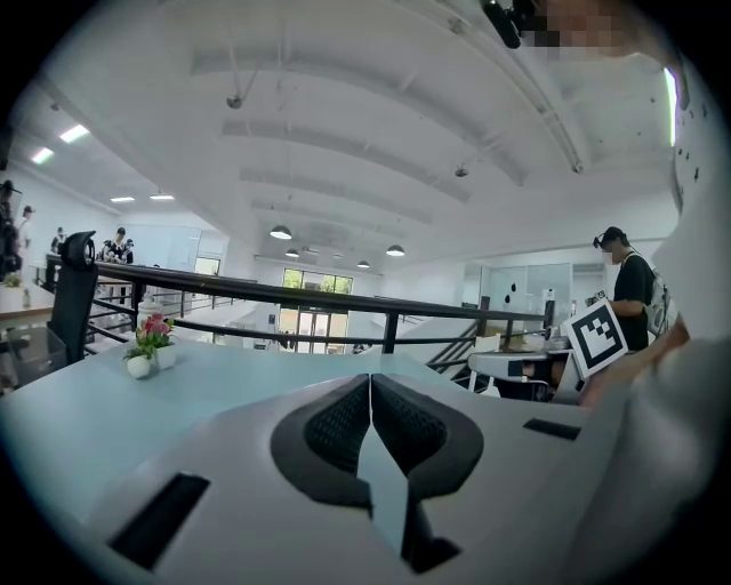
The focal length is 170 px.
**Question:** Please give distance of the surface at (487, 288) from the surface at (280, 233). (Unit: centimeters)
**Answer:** 547.9 centimeters

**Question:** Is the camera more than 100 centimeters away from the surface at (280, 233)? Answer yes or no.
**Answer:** yes

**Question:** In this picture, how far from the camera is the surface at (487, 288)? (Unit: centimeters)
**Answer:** 436.5 centimeters

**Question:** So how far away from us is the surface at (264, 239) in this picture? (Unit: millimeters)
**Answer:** 5053 millimeters

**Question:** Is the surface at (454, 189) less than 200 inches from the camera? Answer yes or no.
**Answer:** yes

